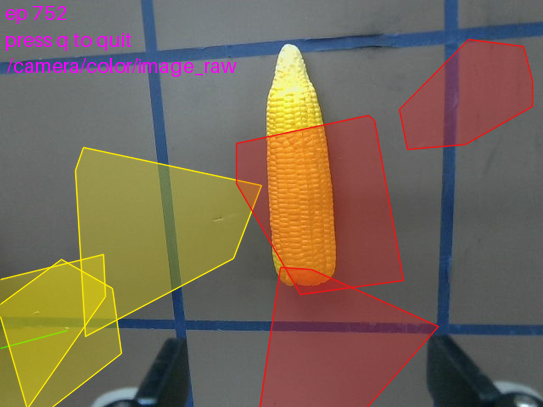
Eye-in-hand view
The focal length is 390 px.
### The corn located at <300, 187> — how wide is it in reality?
~0.047 m

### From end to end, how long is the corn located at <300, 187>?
~0.183 m

